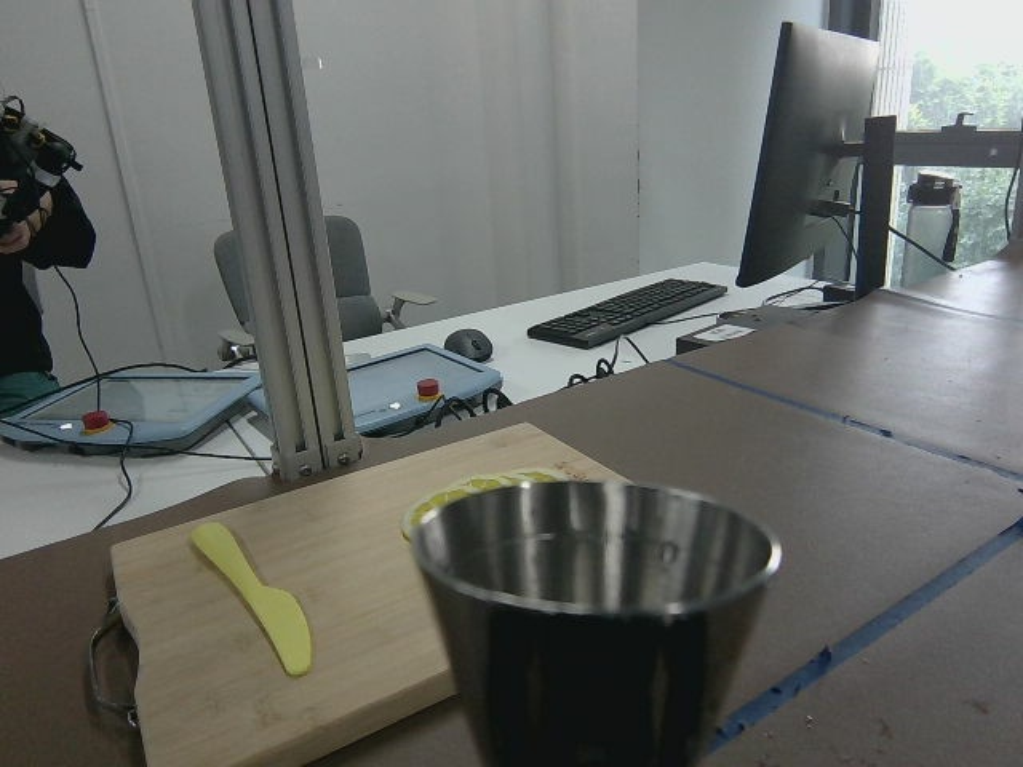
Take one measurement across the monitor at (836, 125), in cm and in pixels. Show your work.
Real span ≈ 30.5 cm
Edges: (814, 253), (852, 37)
Span in the image = √((852 - 814)² + (253 - 37)²) = 219 px
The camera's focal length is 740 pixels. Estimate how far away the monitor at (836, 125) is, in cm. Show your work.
Distance = focal length × real span / span in the image = 740 × 30.5 / 219 = 103.1 cm
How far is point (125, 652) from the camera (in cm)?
40.6
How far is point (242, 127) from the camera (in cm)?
50.7
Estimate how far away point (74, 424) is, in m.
0.95
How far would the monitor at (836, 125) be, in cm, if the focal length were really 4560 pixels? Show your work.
Distance = focal length × real span / span in the image = 4560 × 30.5 / 219 = 635.1 cm
